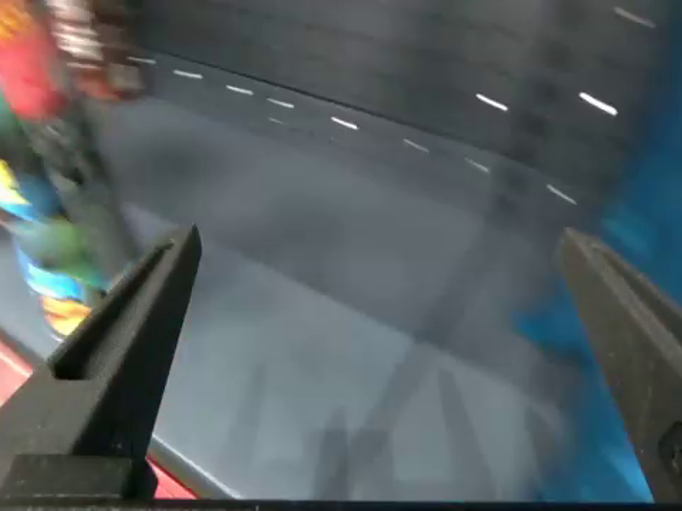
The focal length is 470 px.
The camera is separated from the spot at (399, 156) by 39.5 cm.
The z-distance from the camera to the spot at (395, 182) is 40.7 cm.
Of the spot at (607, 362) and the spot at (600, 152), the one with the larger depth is the spot at (600, 152).
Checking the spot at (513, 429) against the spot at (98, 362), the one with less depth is the spot at (98, 362).
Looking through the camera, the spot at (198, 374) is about 27.7 cm away.
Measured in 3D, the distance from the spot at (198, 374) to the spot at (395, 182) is 22.9 cm.
